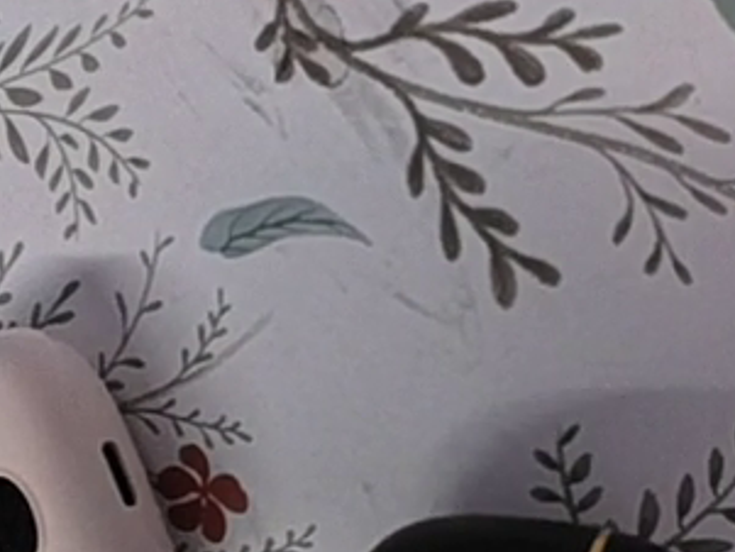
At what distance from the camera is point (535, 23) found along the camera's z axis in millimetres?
98

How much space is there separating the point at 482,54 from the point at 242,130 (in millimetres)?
34

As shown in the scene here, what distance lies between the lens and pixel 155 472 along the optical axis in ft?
0.39

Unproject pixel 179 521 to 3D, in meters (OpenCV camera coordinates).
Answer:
(-0.028, 0.035, 0.116)

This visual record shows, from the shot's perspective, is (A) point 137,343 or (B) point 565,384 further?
(A) point 137,343

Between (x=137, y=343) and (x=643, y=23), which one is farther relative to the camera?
(x=137, y=343)

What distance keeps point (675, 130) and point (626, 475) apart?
41 millimetres

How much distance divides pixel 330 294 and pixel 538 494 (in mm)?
36

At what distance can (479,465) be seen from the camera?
0.324 ft

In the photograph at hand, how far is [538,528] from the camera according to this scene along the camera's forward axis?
81mm

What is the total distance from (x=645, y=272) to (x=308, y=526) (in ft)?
0.18

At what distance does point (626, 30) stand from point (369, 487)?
0.07m

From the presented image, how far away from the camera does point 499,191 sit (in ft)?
0.32

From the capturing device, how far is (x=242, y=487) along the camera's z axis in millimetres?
112

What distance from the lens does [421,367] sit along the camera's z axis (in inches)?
4.02

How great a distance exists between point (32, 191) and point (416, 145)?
65 millimetres

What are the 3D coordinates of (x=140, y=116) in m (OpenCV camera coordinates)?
(-0.034, -0.024, 0.120)

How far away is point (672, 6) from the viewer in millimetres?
91

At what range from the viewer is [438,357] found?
0.332 feet

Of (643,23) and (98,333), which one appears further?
(98,333)

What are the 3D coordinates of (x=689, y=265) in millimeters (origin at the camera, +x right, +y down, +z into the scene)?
(36, -2, 90)
